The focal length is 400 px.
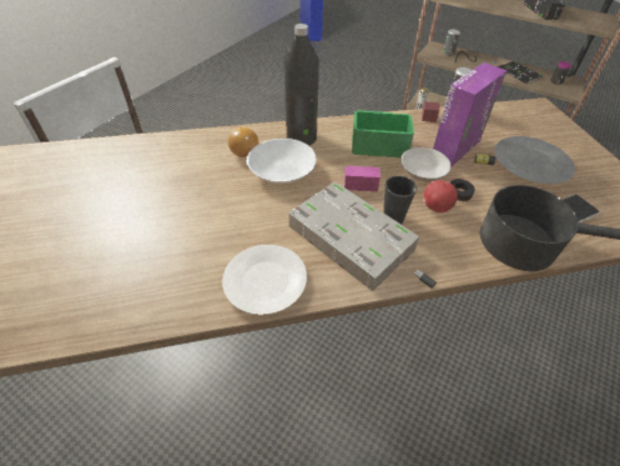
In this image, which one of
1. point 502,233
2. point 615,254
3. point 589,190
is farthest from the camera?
point 589,190

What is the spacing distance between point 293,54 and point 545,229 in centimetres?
71.3

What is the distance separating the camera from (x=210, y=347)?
66.57 inches

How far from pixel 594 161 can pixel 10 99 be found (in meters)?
2.82

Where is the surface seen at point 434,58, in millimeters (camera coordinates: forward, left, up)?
(2111, -689, 964)

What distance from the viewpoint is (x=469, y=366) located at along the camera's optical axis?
1.64 metres

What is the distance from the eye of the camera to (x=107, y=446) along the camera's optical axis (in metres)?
1.46

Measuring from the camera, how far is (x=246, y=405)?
1.54 m

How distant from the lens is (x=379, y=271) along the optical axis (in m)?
0.77

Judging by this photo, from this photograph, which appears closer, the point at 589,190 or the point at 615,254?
the point at 615,254

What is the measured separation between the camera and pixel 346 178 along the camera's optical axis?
955 mm

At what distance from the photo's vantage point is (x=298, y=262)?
32.15 inches

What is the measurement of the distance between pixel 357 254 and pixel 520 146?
66.7 centimetres

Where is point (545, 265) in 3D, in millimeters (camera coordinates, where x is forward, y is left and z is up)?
(814, -491, -67)

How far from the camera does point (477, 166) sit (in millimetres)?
1053

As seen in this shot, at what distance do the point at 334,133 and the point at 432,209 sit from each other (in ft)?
1.30

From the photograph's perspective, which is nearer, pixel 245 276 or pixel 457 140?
pixel 245 276
